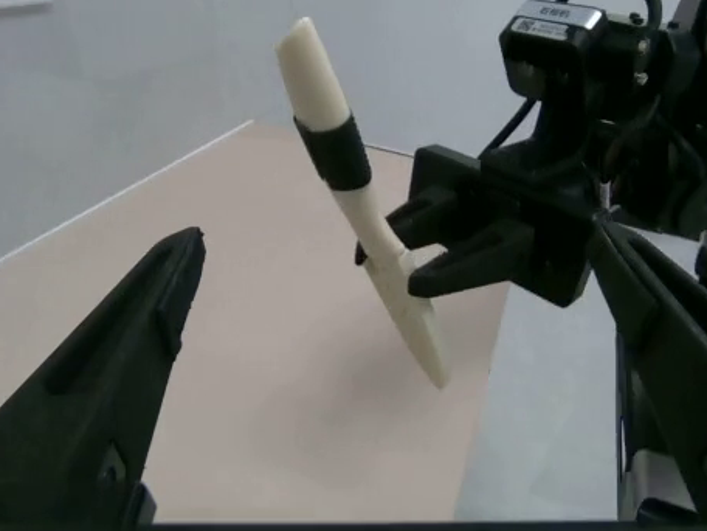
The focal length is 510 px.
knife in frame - true
